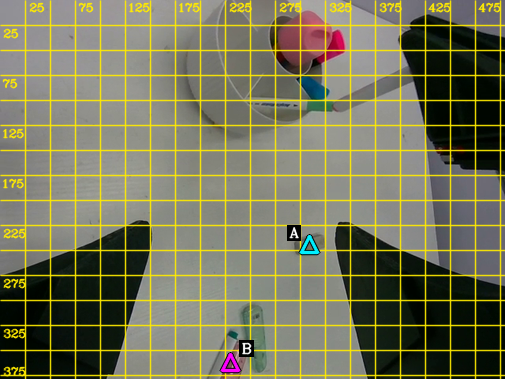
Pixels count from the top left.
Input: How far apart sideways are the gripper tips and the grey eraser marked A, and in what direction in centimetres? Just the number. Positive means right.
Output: 8.8
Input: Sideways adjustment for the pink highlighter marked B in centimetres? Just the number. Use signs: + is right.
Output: -2.3
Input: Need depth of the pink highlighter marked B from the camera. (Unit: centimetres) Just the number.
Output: 37.2
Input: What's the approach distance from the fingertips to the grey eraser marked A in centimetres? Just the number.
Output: 15.1
